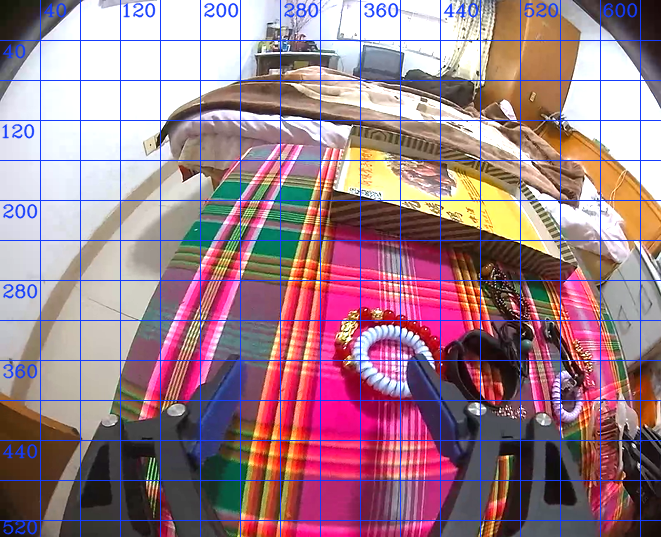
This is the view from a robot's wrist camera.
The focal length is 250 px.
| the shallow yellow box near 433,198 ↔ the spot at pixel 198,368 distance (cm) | 30.5 |
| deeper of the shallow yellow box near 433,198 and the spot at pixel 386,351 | shallow yellow box near 433,198 |
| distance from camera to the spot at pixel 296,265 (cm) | 20.1 |
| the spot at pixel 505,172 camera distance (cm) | 34.3 |
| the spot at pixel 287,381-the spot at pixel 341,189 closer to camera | spot at pixel 287,381 |
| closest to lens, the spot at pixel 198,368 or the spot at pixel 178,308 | spot at pixel 198,368 |
